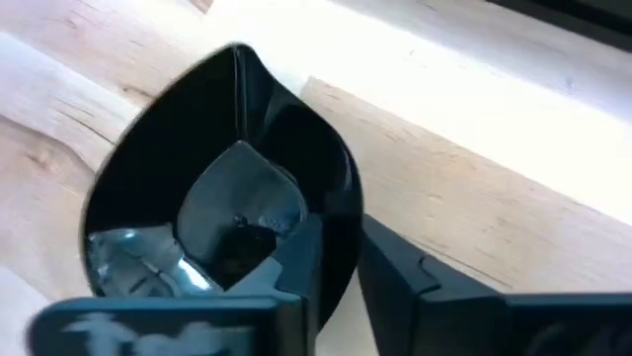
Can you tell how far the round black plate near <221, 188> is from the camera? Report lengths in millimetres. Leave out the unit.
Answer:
110
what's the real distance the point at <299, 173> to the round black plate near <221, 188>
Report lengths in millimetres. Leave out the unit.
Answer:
28
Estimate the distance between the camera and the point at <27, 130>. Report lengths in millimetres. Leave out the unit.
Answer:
144
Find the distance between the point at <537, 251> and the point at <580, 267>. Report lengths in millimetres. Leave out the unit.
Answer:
13
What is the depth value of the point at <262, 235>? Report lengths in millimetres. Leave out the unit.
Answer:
106
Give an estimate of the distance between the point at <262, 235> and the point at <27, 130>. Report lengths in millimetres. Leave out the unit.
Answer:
126
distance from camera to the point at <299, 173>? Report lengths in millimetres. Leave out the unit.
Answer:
106
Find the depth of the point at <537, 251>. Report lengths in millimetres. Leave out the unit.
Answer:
102
